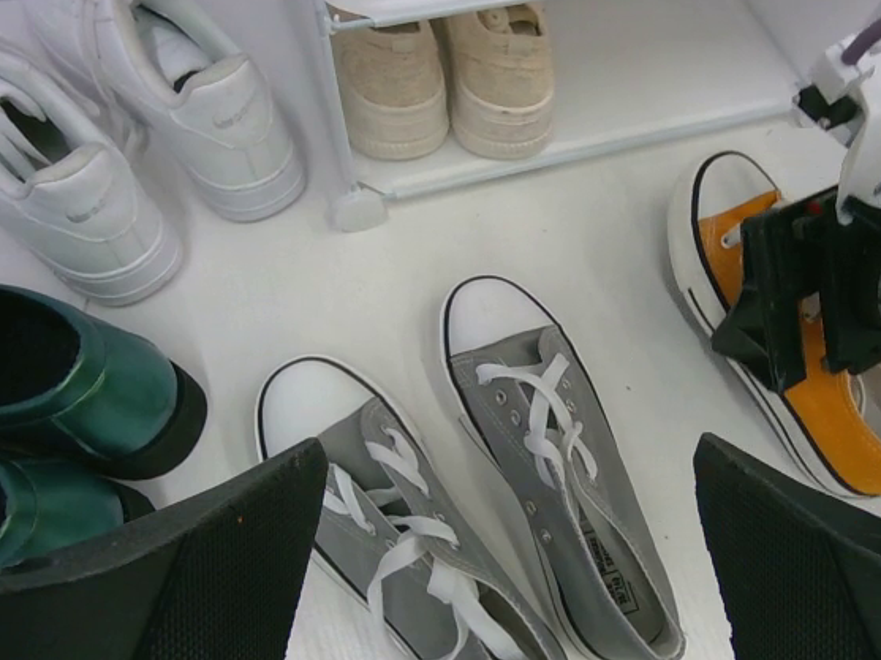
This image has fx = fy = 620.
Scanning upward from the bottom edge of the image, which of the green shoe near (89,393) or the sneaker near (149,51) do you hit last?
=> The sneaker
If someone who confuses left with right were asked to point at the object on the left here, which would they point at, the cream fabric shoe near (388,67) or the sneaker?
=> The cream fabric shoe
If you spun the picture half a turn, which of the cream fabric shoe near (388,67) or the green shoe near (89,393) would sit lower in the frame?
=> The cream fabric shoe
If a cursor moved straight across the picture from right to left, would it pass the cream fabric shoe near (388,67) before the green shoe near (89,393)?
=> Yes
